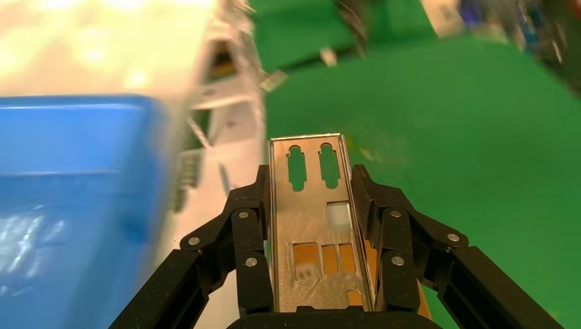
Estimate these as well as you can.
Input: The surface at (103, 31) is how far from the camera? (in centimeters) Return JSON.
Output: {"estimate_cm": 40.7}
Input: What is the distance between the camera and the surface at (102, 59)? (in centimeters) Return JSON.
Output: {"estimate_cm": 36.5}
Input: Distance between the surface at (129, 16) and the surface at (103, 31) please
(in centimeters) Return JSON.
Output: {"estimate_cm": 4.6}
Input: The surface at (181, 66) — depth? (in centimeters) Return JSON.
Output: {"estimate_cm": 34.1}
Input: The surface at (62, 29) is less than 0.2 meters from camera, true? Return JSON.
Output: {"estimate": false}
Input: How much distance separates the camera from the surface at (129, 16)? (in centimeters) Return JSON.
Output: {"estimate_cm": 42.7}
